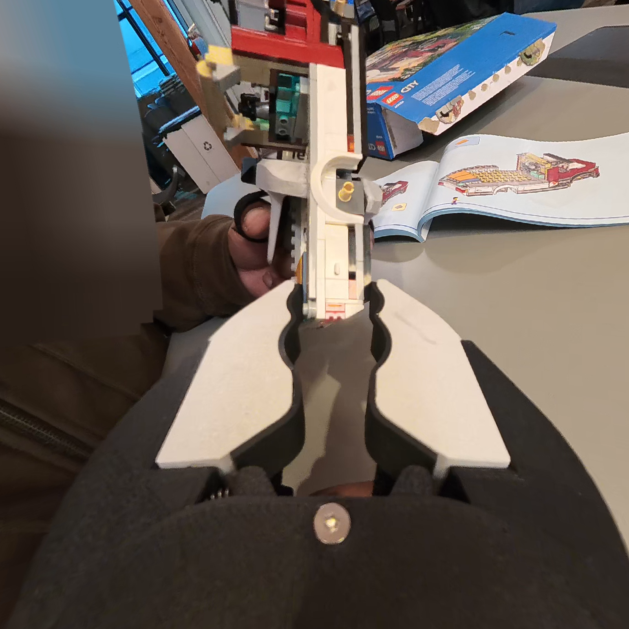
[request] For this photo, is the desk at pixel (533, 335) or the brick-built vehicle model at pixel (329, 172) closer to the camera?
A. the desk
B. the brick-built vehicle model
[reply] B
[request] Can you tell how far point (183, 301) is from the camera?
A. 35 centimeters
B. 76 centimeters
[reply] A
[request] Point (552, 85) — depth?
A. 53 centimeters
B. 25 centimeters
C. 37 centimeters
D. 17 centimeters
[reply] C
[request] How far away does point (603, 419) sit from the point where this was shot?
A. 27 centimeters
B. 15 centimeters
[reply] B
